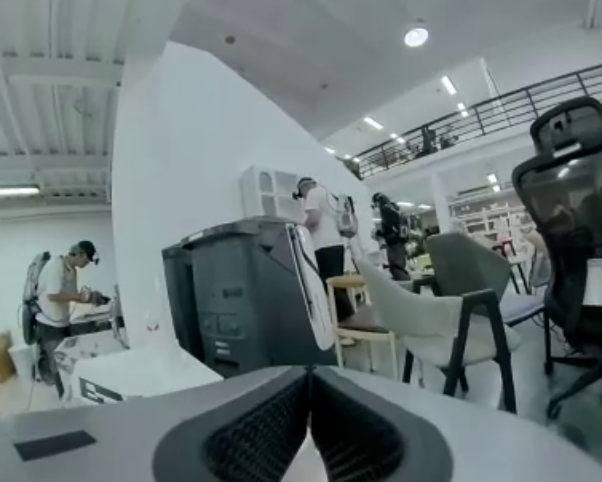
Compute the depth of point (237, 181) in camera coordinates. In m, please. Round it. ~2.60 m
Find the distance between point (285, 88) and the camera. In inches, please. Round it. ~234 in
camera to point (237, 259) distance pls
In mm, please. ~1092 mm
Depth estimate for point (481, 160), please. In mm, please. ~4007 mm
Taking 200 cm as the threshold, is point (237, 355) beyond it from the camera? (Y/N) N
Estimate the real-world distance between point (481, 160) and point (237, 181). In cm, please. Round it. ~459 cm
